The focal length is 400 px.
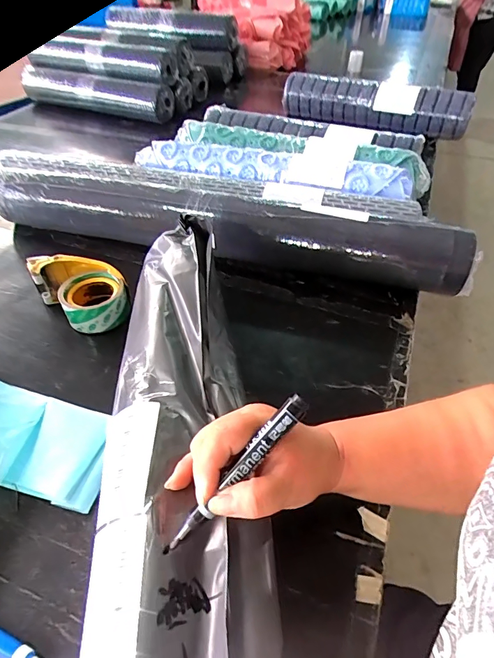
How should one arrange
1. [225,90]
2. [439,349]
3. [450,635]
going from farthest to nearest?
[439,349], [225,90], [450,635]

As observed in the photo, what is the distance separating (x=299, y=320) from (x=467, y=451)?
0.296m

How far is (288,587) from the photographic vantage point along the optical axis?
0.346 meters

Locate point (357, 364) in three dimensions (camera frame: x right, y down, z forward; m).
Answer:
(0.146, 0.046, 0.528)

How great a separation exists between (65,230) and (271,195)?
1.246 feet

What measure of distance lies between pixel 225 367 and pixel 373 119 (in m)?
0.964

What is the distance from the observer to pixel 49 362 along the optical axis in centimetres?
52.6

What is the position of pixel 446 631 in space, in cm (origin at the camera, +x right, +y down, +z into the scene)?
(12.7, 19.3, 25.4)

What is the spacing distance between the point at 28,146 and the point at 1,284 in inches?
27.00

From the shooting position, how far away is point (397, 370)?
0.513 metres

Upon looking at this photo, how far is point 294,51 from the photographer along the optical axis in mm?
1676

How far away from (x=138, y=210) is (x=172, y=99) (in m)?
0.669

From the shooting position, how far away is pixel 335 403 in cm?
48.9

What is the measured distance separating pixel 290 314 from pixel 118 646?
0.426 meters

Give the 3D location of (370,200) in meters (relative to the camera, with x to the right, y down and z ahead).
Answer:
(0.204, -0.213, 0.663)

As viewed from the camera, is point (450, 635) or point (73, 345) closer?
point (450, 635)

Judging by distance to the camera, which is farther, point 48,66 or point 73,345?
point 48,66

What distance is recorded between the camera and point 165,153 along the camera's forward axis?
78.6cm

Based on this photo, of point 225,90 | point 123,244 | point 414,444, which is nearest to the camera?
point 414,444

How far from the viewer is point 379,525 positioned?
1.262 feet

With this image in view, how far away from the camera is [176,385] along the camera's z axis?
0.382 meters

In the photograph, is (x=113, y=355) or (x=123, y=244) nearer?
(x=113, y=355)

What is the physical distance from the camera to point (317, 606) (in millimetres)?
340
